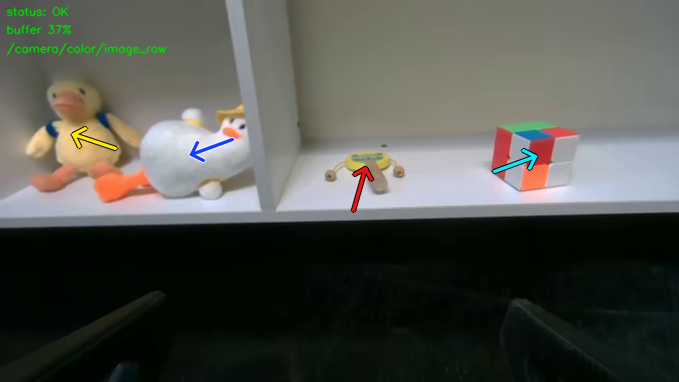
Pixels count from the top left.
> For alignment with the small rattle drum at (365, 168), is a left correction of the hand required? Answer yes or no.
No.
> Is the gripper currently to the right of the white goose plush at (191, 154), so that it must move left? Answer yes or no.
Yes.
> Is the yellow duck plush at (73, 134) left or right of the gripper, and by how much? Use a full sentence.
The TCP must translate sideways to align with the yellow duck plush at (73, 134), by 31 cm left.
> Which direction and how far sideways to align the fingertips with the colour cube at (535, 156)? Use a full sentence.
The left/right displacement of the colour cube at (535, 156) relative to the tool tip is 17 cm right.
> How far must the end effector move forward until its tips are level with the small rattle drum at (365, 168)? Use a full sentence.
The small rattle drum at (365, 168) lies ahead of the gripper tips, along the gripper axis, by 27 cm.
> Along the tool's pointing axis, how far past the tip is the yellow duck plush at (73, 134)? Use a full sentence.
The yellow duck plush at (73, 134) lies ahead of the gripper tips, along the gripper axis, by 30 cm.
